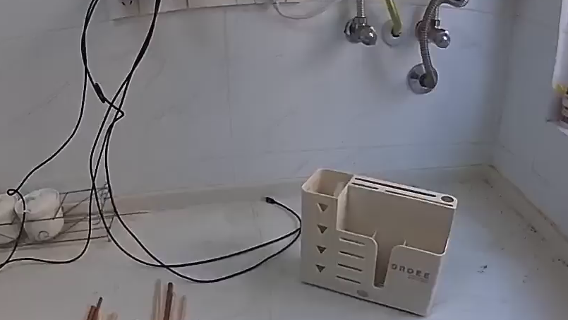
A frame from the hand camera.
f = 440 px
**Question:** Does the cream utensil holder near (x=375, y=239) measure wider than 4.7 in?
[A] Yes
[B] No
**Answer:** [A] Yes

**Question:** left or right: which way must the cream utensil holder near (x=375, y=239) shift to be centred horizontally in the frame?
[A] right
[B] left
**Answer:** [B] left

